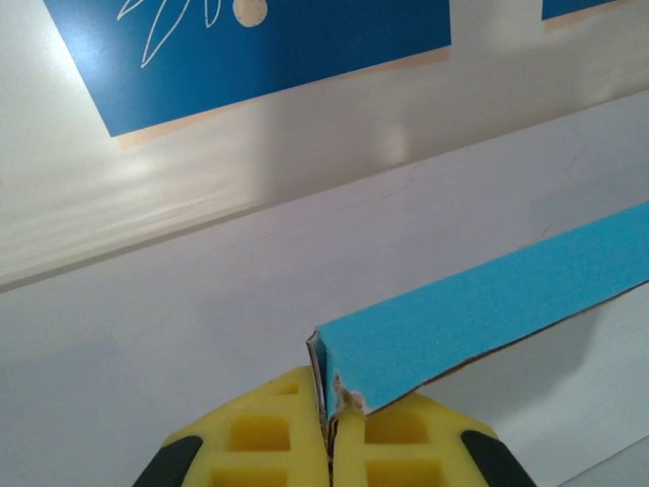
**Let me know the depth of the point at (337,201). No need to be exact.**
approx. 19 in

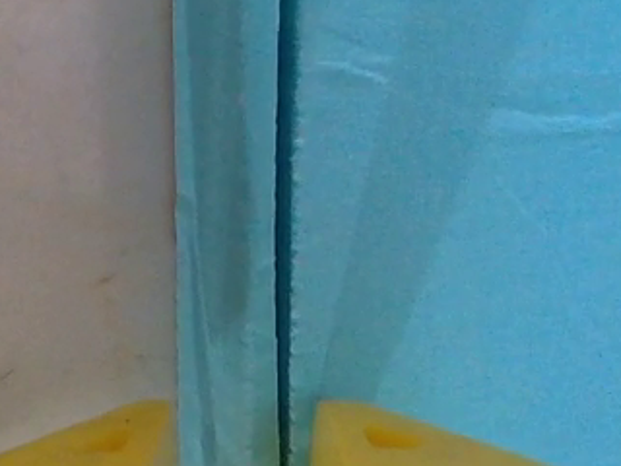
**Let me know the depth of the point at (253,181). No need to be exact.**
approx. 4 in

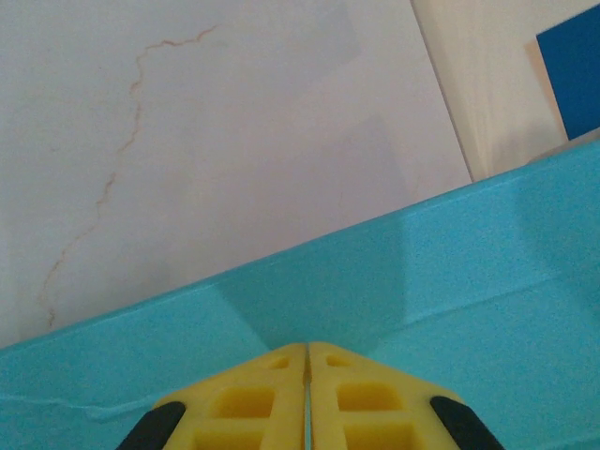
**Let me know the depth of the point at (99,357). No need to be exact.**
approx. 5 in

